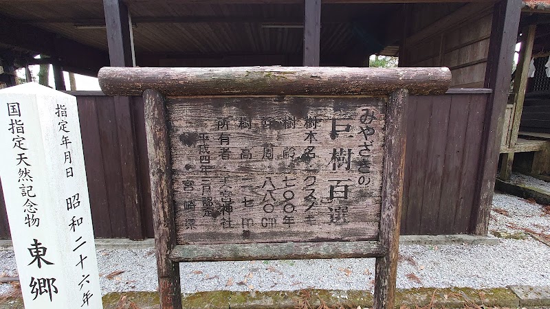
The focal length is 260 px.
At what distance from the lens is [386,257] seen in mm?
1601

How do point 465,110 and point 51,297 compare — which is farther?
point 465,110

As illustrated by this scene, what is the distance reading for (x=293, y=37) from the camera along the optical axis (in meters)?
6.32

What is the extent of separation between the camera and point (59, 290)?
162 cm

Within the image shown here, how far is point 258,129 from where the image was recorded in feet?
4.90

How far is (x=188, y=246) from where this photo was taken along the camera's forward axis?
5.11 feet

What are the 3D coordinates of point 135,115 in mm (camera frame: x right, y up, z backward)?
(-1619, 452, -3016)

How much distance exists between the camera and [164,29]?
5539mm

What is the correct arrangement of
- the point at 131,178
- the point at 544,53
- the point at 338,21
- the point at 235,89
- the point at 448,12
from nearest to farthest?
the point at 235,89 → the point at 131,178 → the point at 448,12 → the point at 338,21 → the point at 544,53

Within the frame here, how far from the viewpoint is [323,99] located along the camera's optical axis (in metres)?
1.47

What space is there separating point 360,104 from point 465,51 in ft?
11.2

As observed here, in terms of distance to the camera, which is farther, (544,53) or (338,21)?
(544,53)

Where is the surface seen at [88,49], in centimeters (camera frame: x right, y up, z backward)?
(-549, 310, -762)

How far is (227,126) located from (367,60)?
6.68 meters

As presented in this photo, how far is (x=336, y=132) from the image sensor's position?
150cm

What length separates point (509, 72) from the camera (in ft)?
9.72

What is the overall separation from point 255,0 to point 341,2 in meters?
0.96

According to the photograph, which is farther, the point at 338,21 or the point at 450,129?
the point at 338,21

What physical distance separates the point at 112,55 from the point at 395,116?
2.95 m

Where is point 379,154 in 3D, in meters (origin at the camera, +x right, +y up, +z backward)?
(0.61, 0.00, -1.53)

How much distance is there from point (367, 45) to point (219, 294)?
225 inches

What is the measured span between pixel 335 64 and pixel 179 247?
337 inches

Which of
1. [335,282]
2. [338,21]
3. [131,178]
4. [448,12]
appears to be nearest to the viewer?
[335,282]
